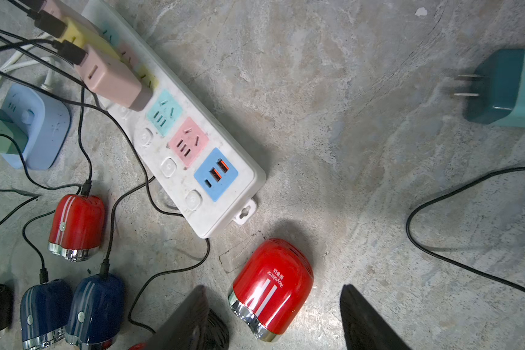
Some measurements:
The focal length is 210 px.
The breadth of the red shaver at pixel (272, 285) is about 0.05 meters.
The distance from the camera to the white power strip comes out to 0.18 meters.
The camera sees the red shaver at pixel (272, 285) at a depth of 0.16 meters.
